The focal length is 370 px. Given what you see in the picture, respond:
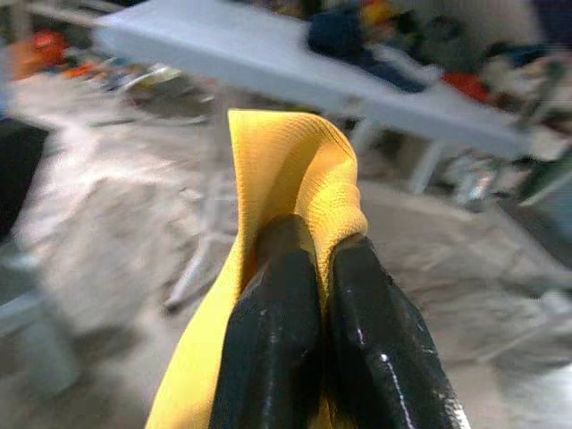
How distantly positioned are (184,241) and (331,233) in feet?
3.775

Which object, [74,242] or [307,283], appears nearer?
[307,283]

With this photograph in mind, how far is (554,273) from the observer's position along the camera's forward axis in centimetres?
95.2

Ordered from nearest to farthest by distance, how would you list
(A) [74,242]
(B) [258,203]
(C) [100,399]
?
(B) [258,203], (C) [100,399], (A) [74,242]

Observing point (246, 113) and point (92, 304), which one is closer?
point (246, 113)

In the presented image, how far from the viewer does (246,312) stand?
6.3cm

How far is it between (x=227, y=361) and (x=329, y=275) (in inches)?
0.96

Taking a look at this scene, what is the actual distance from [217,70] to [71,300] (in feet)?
2.325

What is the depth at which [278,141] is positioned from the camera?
0.321 ft

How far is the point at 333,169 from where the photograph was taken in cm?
9.5

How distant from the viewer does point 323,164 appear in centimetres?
9.8

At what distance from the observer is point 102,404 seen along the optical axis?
80.9cm

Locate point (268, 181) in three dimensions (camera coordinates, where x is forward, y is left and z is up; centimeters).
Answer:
(9.5, 0.5, 0.8)

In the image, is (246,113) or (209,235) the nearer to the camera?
(246,113)

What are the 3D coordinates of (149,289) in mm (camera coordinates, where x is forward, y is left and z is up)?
(988, 380, -204)

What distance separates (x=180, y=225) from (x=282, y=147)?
119.2 cm

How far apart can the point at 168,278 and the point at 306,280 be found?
1.049 meters

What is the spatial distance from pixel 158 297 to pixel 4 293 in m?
0.396

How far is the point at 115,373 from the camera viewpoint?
83.3cm

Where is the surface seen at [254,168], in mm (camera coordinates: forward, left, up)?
(93, 9, 12)

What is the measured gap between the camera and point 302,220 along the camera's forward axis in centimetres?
9.4

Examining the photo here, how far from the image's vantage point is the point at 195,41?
53.7cm

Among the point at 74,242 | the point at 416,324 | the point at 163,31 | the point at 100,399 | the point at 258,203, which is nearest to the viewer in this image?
the point at 416,324
